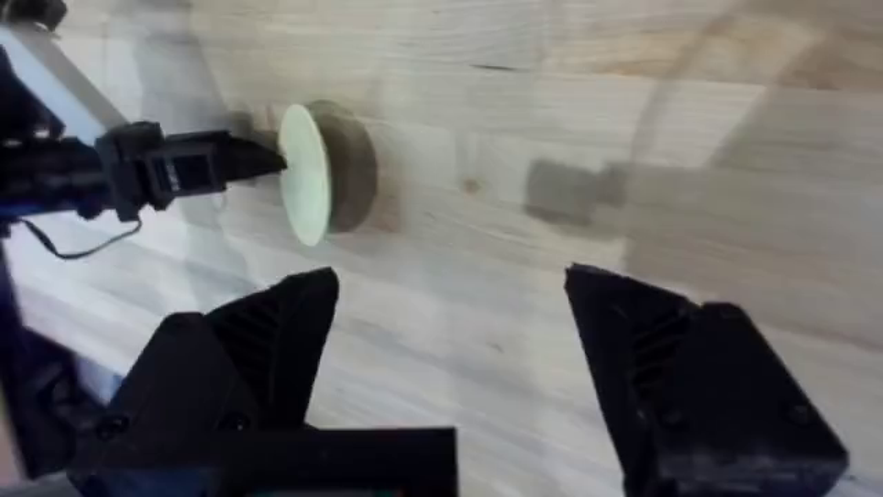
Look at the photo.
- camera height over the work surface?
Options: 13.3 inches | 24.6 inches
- 13.3 inches
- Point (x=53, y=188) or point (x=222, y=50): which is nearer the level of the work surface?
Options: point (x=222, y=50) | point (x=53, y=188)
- point (x=222, y=50)
